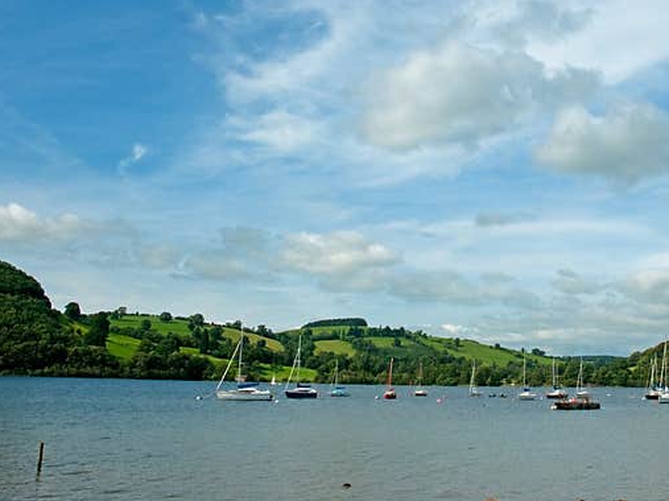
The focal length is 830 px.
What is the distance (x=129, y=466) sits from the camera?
193ft

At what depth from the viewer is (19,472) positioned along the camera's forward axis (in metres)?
52.9

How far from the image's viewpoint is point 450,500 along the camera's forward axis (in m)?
42.9

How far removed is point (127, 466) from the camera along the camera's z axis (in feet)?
193

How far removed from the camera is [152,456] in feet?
215

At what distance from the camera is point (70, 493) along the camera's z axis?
4486 cm
